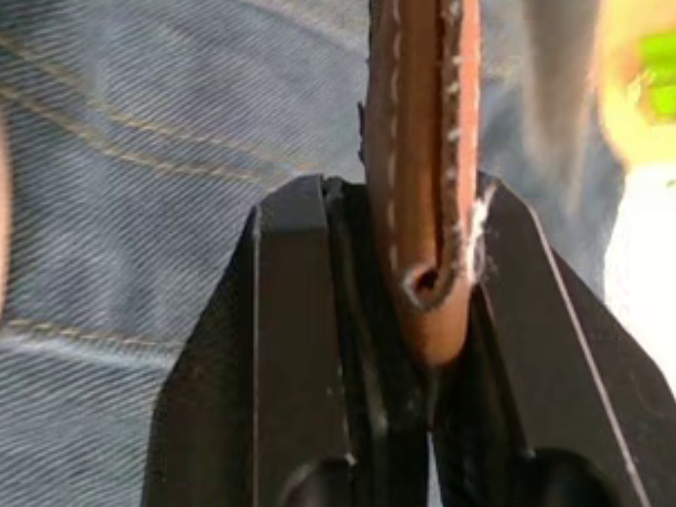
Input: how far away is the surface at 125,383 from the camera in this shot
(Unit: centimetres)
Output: 14.4 centimetres
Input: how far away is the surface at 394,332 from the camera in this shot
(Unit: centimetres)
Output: 6.9 centimetres
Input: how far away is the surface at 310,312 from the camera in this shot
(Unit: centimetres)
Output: 6.6 centimetres
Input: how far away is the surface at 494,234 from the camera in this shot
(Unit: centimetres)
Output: 7.4 centimetres
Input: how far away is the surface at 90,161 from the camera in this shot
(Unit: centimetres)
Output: 13.6 centimetres
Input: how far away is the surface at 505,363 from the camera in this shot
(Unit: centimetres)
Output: 6.3 centimetres
